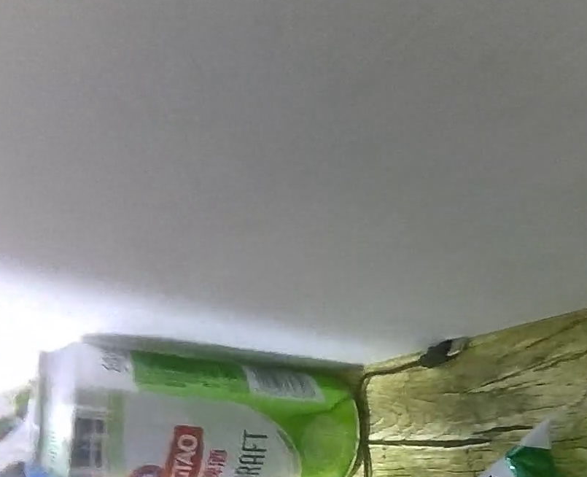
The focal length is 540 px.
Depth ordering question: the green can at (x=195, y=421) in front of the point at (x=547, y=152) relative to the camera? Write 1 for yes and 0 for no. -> 0
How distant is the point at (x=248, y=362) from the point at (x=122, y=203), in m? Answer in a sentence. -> Measured point to point, the point at (x=122, y=203) and the point at (x=248, y=362) are 0.154 meters apart.
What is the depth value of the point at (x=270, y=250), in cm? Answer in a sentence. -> From where the picture was taken, the point at (x=270, y=250) is about 14.8 centimeters away.
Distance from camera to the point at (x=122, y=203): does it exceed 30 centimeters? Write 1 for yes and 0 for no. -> 0
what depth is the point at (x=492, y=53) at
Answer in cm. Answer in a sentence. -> Seen from the camera, the point at (x=492, y=53) lies at a depth of 7.4 centimeters.
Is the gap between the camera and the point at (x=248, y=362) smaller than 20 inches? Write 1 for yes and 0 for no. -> 1
